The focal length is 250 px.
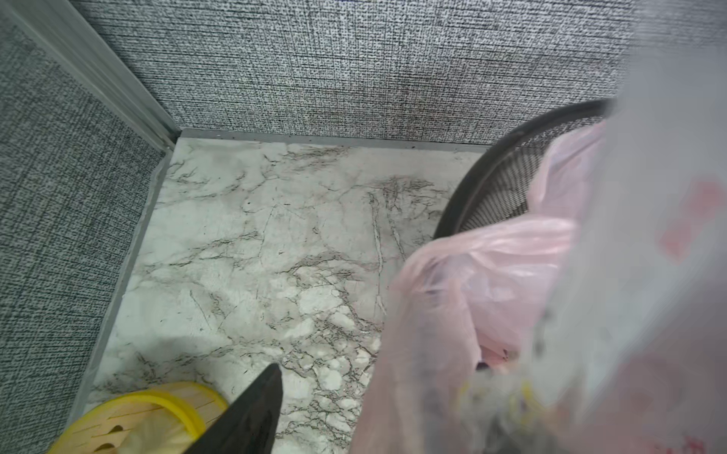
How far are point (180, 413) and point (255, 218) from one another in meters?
0.225

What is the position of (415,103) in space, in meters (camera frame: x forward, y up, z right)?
(0.400, 0.188, 0.069)

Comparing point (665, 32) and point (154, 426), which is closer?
point (154, 426)

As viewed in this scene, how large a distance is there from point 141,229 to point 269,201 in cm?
22.1

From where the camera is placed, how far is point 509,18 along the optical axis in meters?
0.300

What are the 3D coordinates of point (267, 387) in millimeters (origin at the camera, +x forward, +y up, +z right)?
(81, -47, -33)

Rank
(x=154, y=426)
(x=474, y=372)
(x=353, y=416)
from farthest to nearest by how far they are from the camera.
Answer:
(x=353, y=416)
(x=154, y=426)
(x=474, y=372)

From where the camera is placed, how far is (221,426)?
0.207 ft

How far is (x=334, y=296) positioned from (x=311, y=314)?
0.120ft

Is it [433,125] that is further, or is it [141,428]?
[433,125]

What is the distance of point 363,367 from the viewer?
317mm

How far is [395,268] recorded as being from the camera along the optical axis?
0.359m

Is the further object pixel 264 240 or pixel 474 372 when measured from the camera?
pixel 264 240

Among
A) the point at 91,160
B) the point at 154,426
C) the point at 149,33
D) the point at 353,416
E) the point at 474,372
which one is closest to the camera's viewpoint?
the point at 474,372

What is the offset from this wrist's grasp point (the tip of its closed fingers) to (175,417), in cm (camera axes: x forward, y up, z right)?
(14.8, -11.7, -19.0)

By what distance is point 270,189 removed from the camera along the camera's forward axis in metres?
0.392

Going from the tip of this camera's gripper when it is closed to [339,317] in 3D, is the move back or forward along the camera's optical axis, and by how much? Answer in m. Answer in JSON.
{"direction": "forward", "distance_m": 0.240}

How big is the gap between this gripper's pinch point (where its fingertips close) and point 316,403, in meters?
0.260

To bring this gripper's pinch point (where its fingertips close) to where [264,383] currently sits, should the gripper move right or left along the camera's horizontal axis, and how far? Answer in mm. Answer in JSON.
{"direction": "left", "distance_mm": 34}

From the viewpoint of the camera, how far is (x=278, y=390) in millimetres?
91

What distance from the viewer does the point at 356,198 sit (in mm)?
393

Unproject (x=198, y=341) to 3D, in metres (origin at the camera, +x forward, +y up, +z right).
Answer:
(0.318, -0.129, -0.217)

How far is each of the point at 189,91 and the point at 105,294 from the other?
0.308 metres

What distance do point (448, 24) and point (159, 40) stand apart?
1.211ft

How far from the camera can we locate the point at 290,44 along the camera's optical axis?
331 mm

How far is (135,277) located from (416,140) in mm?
464

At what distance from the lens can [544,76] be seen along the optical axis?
0.360m
